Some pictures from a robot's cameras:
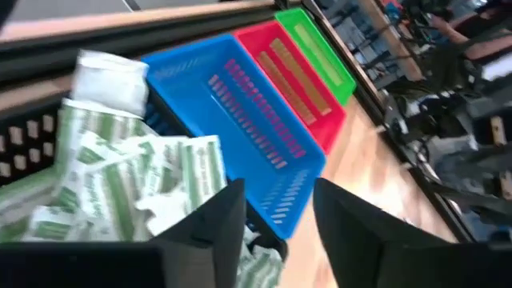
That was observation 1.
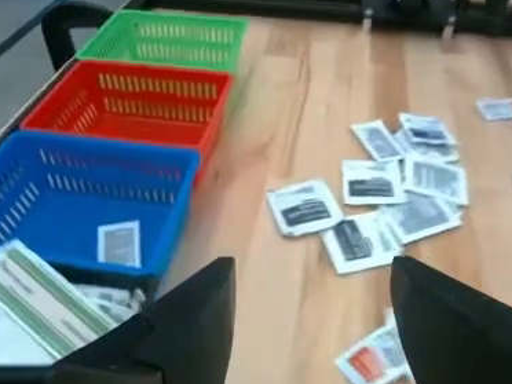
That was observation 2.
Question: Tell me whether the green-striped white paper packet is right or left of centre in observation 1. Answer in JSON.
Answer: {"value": "left"}

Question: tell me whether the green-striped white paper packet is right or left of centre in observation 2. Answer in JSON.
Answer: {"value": "left"}

